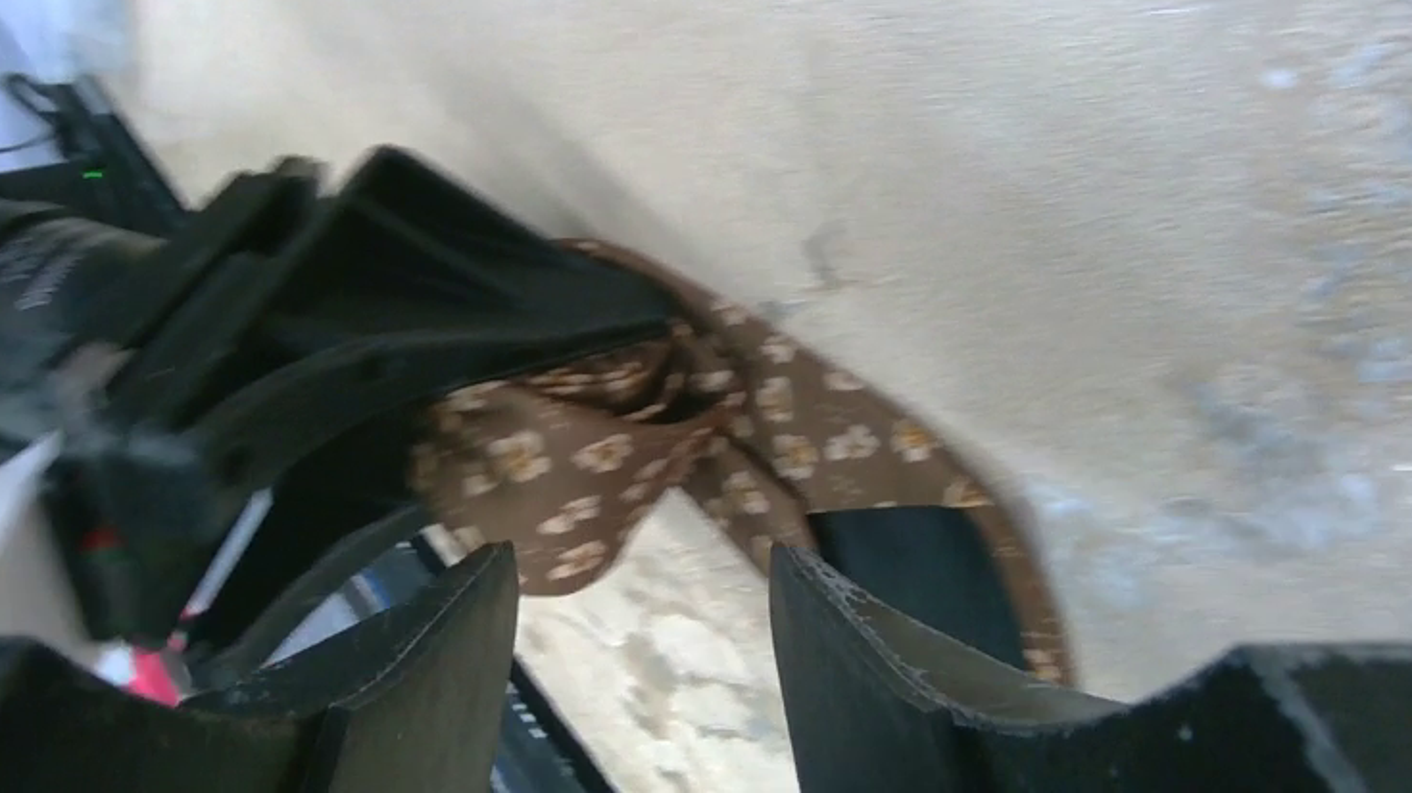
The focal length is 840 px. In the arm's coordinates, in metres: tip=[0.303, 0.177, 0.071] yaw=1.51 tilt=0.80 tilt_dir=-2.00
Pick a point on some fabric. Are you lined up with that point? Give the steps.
Fabric: pixel (711, 413)
Where the gripper would land if lowered vertically: (833, 408)
Error right in the picture ≈ -0.025 m
Error up in the picture ≈ -0.007 m
Picture right, in the arm's axes = (cos(yaw), sin(yaw)) = (cos(1.51), sin(1.51)) = (0.061, 0.998)
Picture up, in the arm's axes = (-sin(yaw), cos(yaw)) = (-0.998, 0.061)
Move = error right * picture right + error up * picture up = -0.025 * (0.061, 0.998) + (-0.007) * (-0.998, 0.061) = (0.005, -0.025) m
New position = tip + move = (0.303, 0.177) + (0.005, -0.025) = (0.308, 0.152) m
Length of the move = sqrt(0.005^2 + (-0.025)^2) = 0.025 m
Lined up (within 0.02 m)? 0.025 >= 0.02, so no
